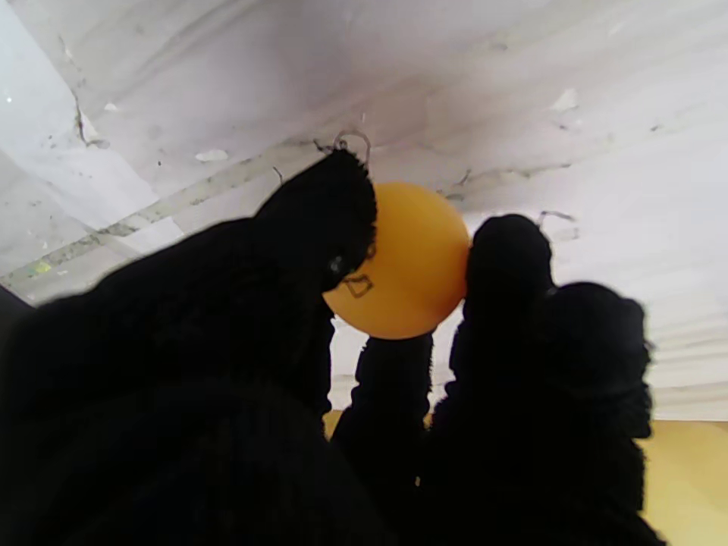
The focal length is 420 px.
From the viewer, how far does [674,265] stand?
19.9 centimetres

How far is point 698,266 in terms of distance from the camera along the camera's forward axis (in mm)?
198

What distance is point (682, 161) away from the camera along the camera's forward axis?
14.1 cm

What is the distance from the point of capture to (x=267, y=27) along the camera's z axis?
104 millimetres

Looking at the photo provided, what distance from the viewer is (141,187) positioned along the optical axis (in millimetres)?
158

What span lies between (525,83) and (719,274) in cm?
16.3

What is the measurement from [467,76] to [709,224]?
12.8 cm

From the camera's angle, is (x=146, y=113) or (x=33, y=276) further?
(x=33, y=276)

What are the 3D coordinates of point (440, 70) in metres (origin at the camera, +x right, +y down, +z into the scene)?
(0.021, -0.055, 0.114)

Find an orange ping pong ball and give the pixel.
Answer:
[408, 262]

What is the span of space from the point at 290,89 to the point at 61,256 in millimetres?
168

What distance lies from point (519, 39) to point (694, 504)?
0.625 metres

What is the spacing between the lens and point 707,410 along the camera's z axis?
1.441 feet

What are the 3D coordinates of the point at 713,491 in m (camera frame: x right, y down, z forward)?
(0.415, 0.260, 0.498)

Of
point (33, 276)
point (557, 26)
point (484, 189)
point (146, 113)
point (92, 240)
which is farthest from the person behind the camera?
point (33, 276)

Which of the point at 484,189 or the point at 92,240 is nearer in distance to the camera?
the point at 484,189

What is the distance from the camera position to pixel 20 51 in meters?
0.110

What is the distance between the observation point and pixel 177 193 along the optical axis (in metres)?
0.161
